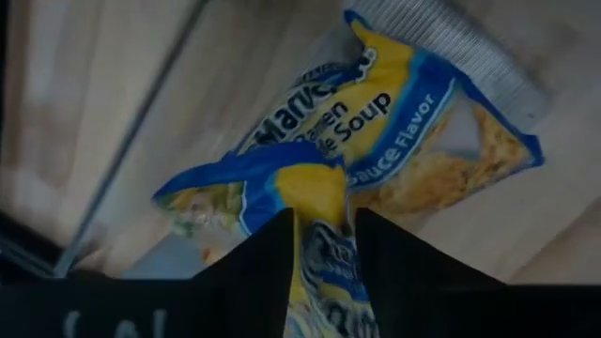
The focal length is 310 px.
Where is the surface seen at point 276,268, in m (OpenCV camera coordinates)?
(-0.006, 0.023, 0.071)

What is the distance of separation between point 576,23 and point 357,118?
0.115 m

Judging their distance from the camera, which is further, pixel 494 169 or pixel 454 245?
pixel 454 245

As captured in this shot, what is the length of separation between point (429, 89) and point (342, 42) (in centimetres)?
6.1

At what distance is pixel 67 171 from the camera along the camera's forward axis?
0.735 feet

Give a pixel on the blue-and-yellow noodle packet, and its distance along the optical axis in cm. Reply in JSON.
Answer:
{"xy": [323, 238], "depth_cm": 10.5}

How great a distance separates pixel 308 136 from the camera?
0.135m

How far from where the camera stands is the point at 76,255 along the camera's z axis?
0.832ft

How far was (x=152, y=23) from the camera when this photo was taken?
0.175m

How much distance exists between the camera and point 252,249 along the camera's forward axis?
7.2 centimetres

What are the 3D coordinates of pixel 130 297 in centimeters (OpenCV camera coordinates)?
(-1.9, 1.4, 3.4)

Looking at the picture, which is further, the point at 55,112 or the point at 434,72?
the point at 55,112

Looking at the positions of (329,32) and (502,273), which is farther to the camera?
(502,273)

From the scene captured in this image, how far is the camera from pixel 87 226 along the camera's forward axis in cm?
24.1

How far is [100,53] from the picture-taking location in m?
0.188

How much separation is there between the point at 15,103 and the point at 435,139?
0.273 metres

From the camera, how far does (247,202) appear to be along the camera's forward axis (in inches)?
4.57

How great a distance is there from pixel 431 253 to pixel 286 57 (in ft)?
0.437
